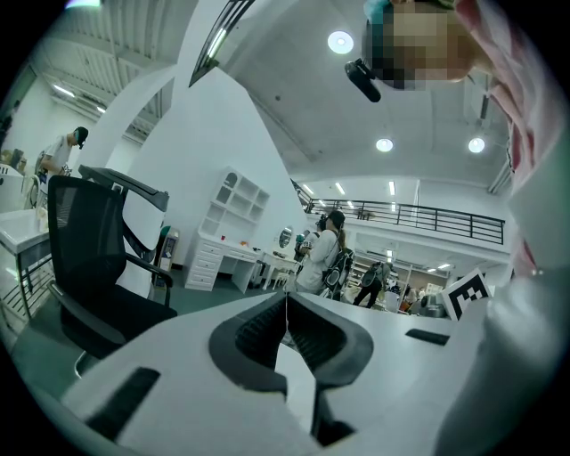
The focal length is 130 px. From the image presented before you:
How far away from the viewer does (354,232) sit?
4.402 meters

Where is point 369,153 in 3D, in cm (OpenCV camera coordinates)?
(353.2, -304.3, 463.1)

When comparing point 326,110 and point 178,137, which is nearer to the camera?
point 178,137

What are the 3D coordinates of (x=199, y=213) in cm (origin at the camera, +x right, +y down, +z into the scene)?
(-133.2, -20.9, 191.0)

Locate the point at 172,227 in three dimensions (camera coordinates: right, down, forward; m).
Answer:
(-1.624, 0.015, 1.614)

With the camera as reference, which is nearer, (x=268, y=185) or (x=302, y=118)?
(x=268, y=185)

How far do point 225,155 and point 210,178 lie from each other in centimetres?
48.3

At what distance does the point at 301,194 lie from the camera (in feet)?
20.730

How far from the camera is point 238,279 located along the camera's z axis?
2320 millimetres

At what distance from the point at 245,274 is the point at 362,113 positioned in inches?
225.47

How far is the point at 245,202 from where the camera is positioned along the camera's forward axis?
7.518ft

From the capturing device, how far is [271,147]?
8.480 ft

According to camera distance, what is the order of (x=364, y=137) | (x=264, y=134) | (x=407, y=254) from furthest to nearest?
(x=407, y=254) > (x=364, y=137) > (x=264, y=134)

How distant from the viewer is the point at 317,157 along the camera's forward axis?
6.241 meters

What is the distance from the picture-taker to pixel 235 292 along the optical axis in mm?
2010

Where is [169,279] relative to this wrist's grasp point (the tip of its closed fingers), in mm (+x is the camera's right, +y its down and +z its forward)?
(-653, 244, 479)

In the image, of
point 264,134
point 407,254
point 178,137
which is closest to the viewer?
point 178,137

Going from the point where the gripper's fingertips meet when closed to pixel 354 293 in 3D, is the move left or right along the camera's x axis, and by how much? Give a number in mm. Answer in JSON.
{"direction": "right", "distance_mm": 2119}

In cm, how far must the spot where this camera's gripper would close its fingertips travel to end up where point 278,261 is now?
274.0

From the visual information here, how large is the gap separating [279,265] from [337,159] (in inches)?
223.81

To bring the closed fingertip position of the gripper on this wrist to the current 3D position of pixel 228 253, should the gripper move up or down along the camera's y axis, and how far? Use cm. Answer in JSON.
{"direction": "down", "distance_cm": 32.9}

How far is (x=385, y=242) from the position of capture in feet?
15.167

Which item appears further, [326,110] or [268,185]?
[326,110]

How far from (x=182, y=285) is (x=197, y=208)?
1.147m

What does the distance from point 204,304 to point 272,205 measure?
2189 mm

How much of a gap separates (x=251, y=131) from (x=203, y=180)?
132.7cm

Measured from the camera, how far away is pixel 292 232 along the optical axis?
11.411 feet
